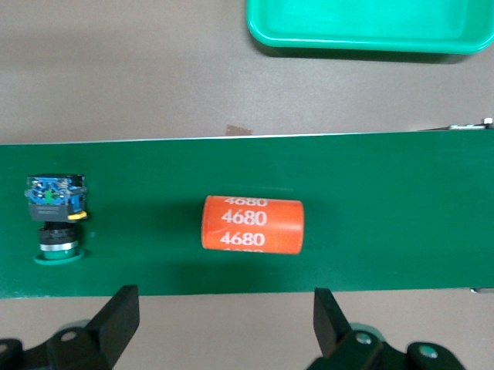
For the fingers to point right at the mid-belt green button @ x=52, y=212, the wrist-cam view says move up.
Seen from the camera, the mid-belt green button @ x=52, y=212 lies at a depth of 25.7 cm.
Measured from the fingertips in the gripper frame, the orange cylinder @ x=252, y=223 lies 1.4 cm to the right, 2.4 cm up and 6.5 cm forward.
